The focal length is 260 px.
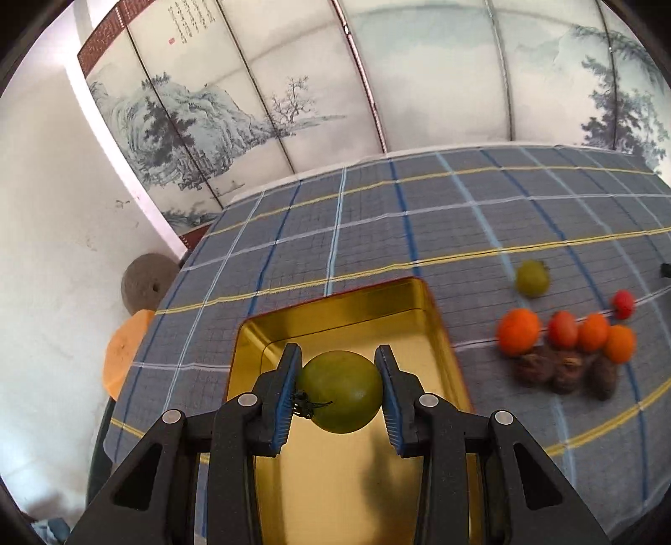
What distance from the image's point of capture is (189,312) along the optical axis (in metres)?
0.36

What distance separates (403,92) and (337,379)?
901mm

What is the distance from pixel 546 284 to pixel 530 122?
0.86 metres

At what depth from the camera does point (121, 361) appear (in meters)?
0.60

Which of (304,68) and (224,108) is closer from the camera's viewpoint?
(304,68)

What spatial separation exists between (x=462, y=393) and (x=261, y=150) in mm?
1241

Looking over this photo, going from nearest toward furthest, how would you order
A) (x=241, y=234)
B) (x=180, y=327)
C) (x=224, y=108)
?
(x=180, y=327) → (x=241, y=234) → (x=224, y=108)

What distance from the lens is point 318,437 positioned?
0.19 m

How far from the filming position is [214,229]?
0.55 meters

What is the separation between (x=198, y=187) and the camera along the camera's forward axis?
1.24 meters

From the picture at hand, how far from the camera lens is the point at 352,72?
25.22 inches

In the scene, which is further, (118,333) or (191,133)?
(191,133)

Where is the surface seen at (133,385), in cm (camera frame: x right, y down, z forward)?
(-31.9, 16.0, 29.0)

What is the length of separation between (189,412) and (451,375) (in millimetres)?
276

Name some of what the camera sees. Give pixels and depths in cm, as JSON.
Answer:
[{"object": "gold tray", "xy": [436, 319], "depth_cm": 18.5}]

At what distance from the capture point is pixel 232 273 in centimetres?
39.1

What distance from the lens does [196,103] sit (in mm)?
862

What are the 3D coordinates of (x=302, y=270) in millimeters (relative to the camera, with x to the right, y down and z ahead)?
(-45, -18, 339)
